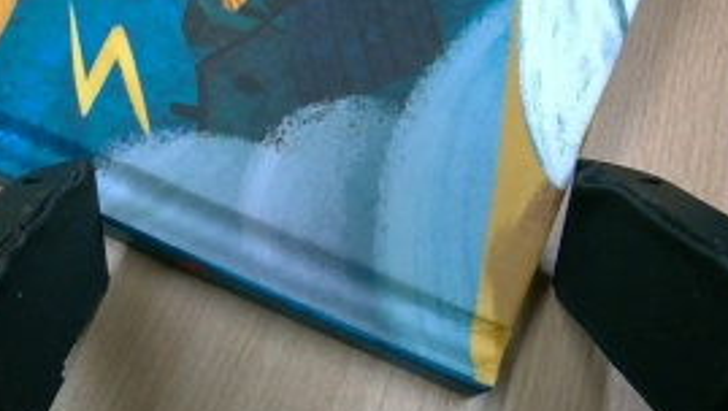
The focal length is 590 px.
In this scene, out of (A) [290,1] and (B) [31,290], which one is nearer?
(B) [31,290]

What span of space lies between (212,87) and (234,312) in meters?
0.036

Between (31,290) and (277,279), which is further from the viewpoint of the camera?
(277,279)

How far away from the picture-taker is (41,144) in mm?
87

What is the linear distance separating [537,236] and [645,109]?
0.058 m

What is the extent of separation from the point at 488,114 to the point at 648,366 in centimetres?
3.9

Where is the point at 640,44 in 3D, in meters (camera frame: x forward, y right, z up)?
(0.135, 0.059, 0.035)

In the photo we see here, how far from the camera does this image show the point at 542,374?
0.101m

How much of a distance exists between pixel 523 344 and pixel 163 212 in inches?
2.43

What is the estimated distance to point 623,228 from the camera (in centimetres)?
7.9

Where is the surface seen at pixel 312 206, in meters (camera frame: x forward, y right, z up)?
(0.085, -0.008, 0.000)

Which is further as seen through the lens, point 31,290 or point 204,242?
point 204,242

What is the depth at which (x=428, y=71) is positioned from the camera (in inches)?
3.51

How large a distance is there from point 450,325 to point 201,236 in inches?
1.48

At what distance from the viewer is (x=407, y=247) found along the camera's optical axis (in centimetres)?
8.4

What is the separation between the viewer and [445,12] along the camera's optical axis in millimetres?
91

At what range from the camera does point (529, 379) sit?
10.0 centimetres

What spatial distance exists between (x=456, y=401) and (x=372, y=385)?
0.54 inches

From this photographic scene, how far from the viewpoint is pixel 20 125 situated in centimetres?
8.8

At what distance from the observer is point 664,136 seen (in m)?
0.125

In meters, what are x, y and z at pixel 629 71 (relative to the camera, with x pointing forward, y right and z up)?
(0.131, 0.055, 0.028)
